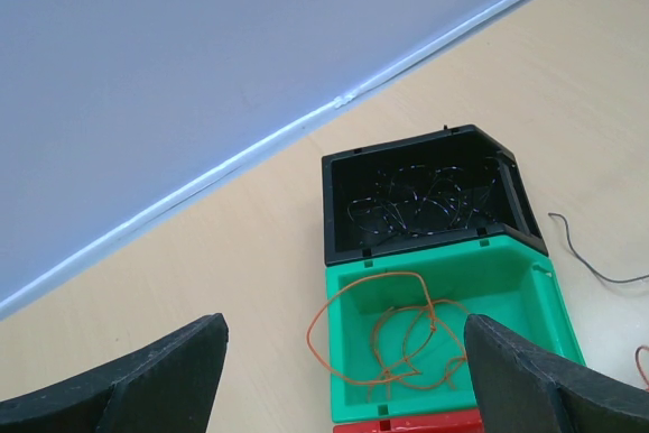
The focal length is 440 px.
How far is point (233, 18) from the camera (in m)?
0.43
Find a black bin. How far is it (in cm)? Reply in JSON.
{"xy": [444, 186], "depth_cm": 42.4}
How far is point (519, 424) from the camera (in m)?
0.10
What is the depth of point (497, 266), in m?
0.34
